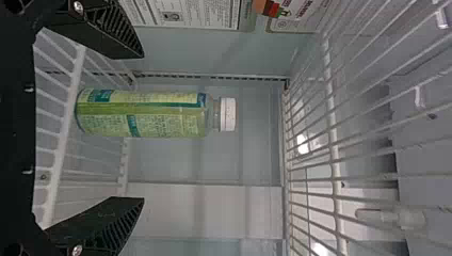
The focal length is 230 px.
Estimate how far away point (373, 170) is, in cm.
41.3
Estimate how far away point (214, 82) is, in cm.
43.1
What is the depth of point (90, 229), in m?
0.120
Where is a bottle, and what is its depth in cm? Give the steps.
Pixel: (116, 113)
Opposite edges: (76, 111), (234, 117)
Apparent size = √((234 - 76)² + (117 - 111)²) = 158 px
Actual size ≈ 17.3 cm
Depth = focal length · actual size / apparent size = 230 · 17.3 / 158 = 25.2 cm
